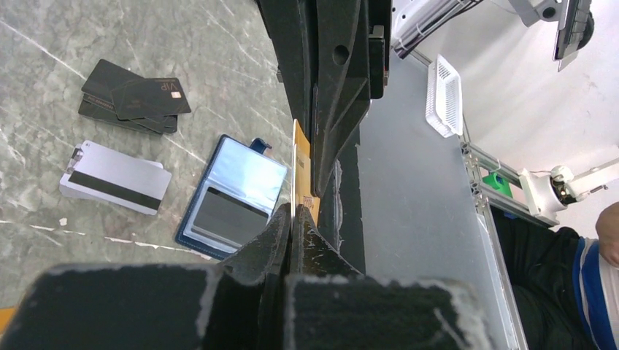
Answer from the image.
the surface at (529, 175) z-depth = 94.4 centimetres
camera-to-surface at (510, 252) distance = 96.0 centimetres
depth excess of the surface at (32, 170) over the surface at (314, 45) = 13.3 centimetres
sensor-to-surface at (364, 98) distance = 21.1 centimetres
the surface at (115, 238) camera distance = 31.4 centimetres
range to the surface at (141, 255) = 32.1 centimetres
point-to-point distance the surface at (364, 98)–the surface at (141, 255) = 27.1 centimetres
